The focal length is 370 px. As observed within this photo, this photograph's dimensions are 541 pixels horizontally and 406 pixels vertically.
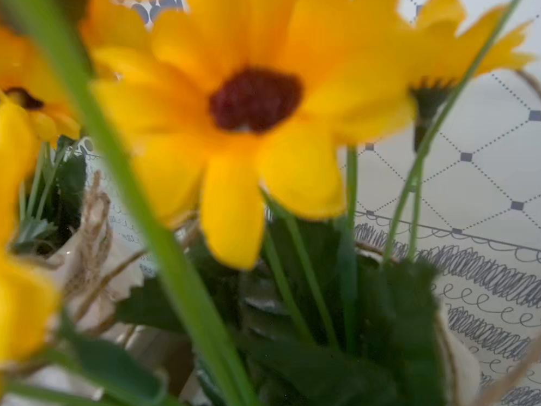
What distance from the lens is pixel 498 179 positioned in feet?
0.770

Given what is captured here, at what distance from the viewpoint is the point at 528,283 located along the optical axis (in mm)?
251

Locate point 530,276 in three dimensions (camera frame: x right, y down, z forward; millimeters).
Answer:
(184, 49, 248)

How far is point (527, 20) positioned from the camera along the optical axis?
0.194 meters

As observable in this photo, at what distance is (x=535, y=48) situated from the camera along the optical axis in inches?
7.77

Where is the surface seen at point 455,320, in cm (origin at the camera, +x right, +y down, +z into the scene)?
(15.9, 9.4, 30.1)

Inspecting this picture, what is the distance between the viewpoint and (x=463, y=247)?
26.9 centimetres

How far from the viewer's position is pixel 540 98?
20.5 cm

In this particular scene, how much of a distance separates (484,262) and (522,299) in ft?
0.120

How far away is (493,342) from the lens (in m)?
0.287

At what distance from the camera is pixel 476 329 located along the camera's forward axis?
0.291 m

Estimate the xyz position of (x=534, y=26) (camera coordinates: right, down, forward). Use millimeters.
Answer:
(141, -87, 194)
